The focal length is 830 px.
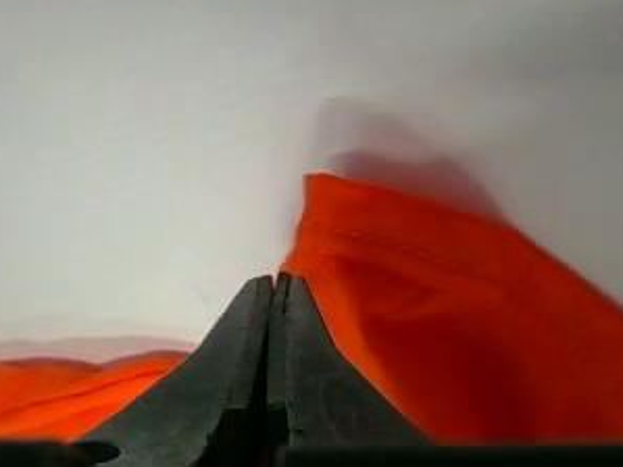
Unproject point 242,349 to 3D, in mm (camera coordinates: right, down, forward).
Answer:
(-9, 15, 106)

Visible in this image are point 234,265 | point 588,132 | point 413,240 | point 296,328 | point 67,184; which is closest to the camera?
point 296,328

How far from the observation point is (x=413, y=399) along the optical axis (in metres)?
0.18

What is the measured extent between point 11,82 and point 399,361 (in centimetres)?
15.4

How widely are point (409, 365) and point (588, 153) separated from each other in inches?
2.36

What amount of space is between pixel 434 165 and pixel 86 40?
10.7cm

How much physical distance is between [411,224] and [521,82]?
40mm

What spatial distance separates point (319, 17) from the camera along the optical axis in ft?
0.60

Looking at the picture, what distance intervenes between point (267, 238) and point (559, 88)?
0.09m

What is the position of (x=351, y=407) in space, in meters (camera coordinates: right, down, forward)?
(0.004, 0.018, 0.088)

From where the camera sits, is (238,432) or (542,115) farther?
(542,115)

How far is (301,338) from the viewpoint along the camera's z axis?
11.0 centimetres

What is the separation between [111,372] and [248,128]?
0.399 ft

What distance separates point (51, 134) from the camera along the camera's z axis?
0.846ft

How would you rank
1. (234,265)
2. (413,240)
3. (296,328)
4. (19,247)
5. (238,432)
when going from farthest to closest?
(19,247) → (234,265) → (413,240) → (296,328) → (238,432)

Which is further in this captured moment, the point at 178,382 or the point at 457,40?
the point at 457,40

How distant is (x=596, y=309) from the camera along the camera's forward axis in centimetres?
17.6

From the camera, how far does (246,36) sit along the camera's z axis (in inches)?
7.74

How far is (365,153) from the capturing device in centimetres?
19.5

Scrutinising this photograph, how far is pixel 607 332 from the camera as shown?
0.577ft

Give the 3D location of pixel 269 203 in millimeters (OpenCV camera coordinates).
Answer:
(-11, -8, 220)

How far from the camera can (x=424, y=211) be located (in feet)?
0.60

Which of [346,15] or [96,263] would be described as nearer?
[346,15]
